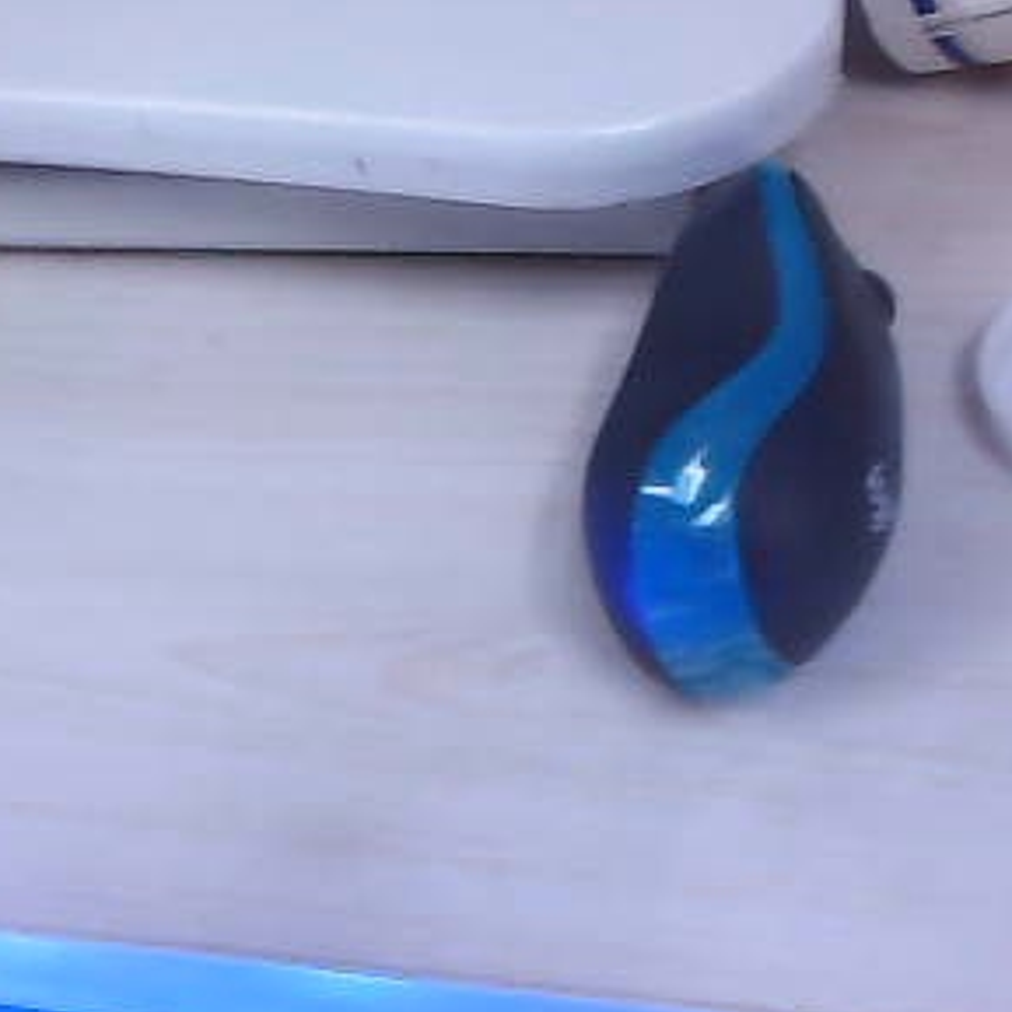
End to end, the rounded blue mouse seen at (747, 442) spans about 8.0 centimetres.
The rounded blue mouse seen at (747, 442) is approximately 4.6 centimetres in width.
